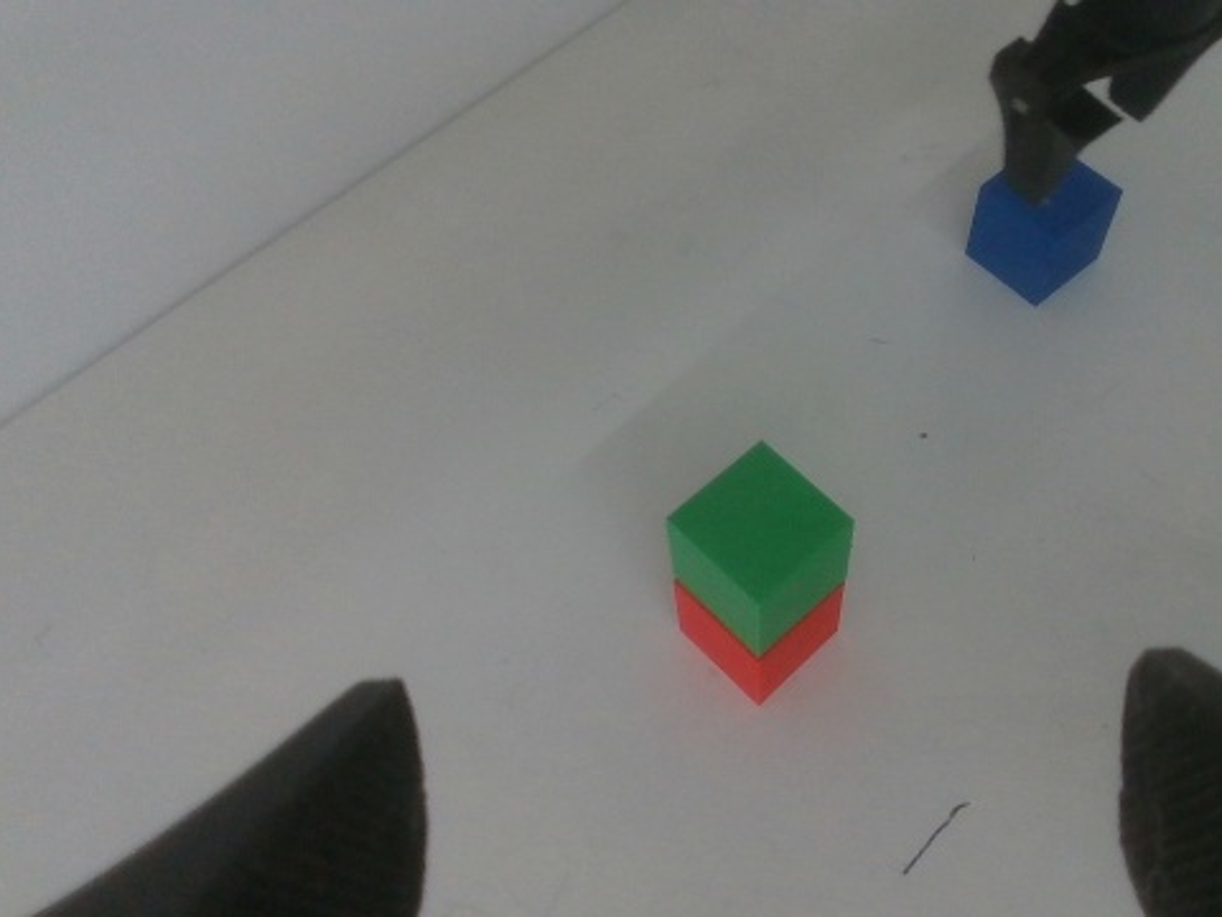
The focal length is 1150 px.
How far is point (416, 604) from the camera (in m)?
0.533
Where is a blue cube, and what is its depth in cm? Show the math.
Location: (1034, 243)
Endpoints: (996, 277), (1083, 164)
Size in pixels = √((1083 - 996)² + (277 - 164)²) = 143 px
Actual size ≈ 7.1 cm
Depth = focal length × actual size / size in pixels = 1150 × 7.1 / 143 = 57.1 cm
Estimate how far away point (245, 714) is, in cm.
50.8
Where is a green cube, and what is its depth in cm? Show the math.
Location: (757, 531)
Endpoints: (703, 487), (816, 600)
Size in pixels = √((816 - 703)² + (600 - 487)²) = 160 px
Actual size ≈ 6.2 cm
Depth = focal length × actual size / size in pixels = 1150 × 6.2 / 160 = 44.6 cm
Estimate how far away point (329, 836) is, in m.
0.095
